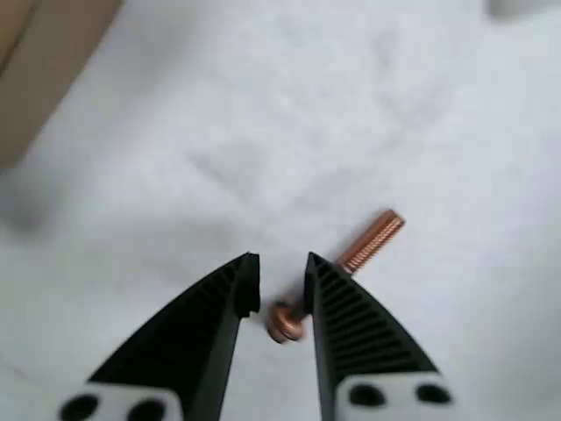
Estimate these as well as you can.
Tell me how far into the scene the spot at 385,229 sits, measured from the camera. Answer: 16cm
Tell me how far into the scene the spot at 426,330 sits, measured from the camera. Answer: 19cm
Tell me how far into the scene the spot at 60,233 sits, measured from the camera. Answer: 16cm
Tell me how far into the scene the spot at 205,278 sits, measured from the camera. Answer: 12cm
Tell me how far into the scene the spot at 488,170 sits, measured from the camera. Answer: 15cm
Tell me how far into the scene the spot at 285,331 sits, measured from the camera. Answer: 18cm
